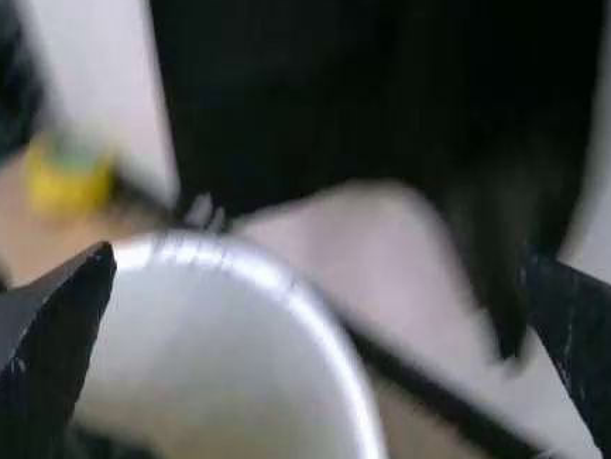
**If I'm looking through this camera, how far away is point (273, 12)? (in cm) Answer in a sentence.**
Seen from the camera, point (273, 12) lies at a depth of 26.9 centimetres.

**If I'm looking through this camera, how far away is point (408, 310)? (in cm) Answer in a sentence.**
Seen from the camera, point (408, 310) lies at a depth of 44.0 centimetres.

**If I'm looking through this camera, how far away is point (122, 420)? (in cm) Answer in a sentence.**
Seen from the camera, point (122, 420) lies at a depth of 32.8 centimetres.

